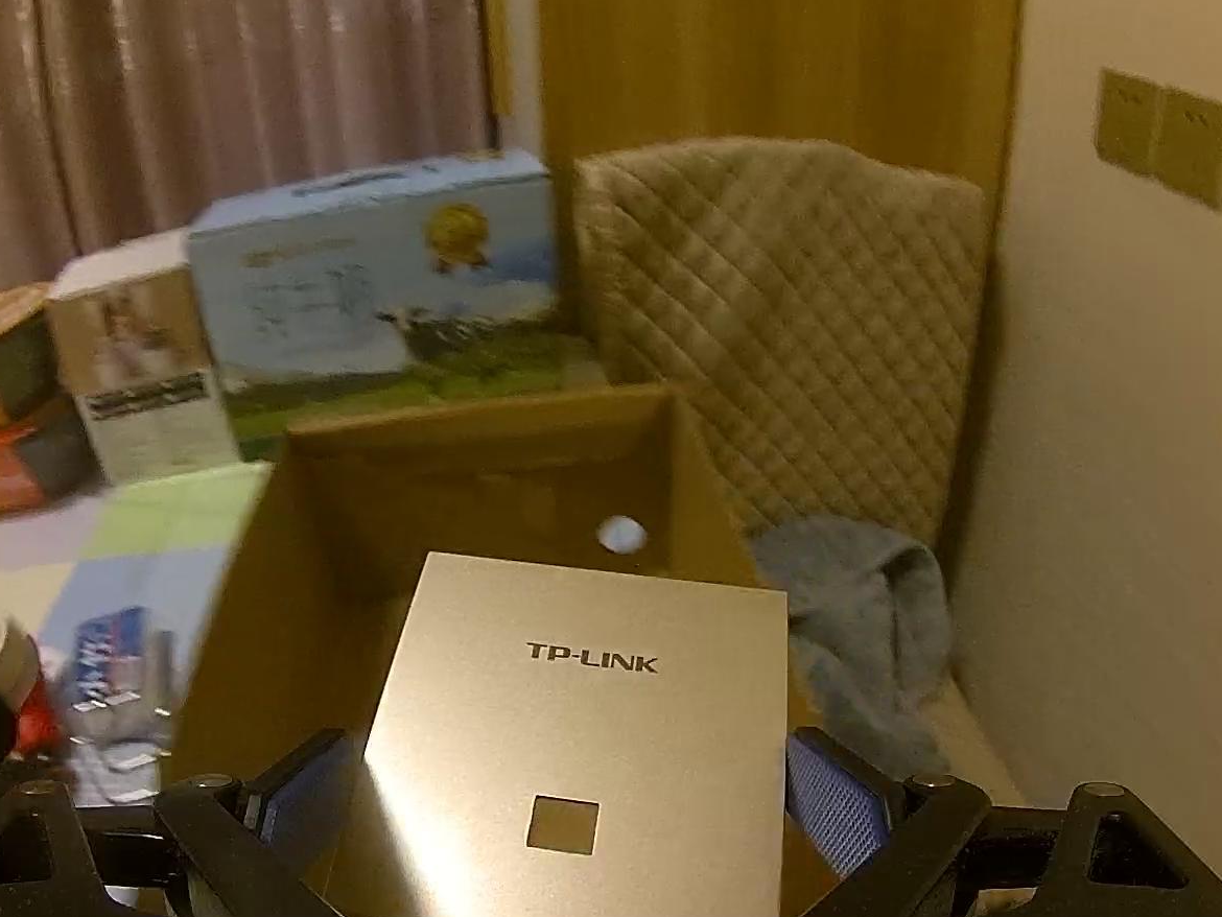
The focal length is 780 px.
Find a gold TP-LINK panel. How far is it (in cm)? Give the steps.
Pixel: (584, 749)
Endpoints: (368, 738), (783, 785)
Size in pixels = √((783 − 368)² + (785 − 738)²) = 418 px
Real size ≈ 7.4 cm
Depth = focal length × real size ÷ size in pixels = 780 × 7.4 ÷ 418 = 13.8 cm
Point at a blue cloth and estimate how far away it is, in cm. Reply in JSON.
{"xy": [866, 624], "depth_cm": 72.8}
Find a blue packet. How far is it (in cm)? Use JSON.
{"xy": [103, 665], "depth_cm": 39.0}
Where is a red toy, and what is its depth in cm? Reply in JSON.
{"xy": [41, 728], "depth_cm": 36.3}
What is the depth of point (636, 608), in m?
0.152
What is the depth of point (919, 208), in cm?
63.0
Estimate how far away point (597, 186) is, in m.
0.599
